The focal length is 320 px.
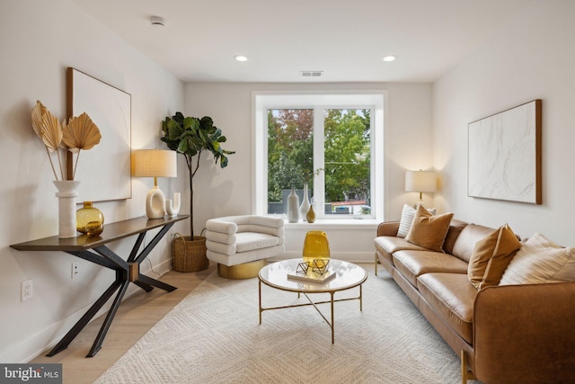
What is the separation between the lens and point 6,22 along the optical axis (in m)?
1.94

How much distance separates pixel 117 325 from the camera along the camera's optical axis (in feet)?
8.36

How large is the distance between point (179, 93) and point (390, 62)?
9.22ft

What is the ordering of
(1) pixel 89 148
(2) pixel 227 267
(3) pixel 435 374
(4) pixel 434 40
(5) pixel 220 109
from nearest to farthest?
(3) pixel 435 374, (1) pixel 89 148, (4) pixel 434 40, (2) pixel 227 267, (5) pixel 220 109

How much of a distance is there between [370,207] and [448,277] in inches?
110

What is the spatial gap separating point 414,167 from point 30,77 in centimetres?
431

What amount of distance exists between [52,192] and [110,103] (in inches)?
39.8

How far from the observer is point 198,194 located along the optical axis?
459 cm

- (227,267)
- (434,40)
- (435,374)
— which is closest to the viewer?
(435,374)

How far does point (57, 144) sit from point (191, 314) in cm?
169

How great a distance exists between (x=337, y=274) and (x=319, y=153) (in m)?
2.81

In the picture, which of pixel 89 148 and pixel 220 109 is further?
pixel 220 109

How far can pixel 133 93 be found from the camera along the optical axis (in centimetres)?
331

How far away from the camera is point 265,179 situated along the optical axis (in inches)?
196

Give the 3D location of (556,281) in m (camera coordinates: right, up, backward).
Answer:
(1.39, -0.46, -1.63)

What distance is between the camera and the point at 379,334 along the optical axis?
2389mm

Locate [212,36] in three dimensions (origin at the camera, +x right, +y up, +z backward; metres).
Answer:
(-0.72, 1.50, -3.04)

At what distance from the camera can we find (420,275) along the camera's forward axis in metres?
2.44

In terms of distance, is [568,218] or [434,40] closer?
[568,218]

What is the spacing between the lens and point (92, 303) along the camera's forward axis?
2.72 meters

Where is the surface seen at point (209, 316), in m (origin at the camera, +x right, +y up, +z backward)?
(-0.67, -1.07, -2.73)

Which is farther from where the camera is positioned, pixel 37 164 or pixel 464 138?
pixel 464 138

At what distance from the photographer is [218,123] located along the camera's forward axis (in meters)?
4.59
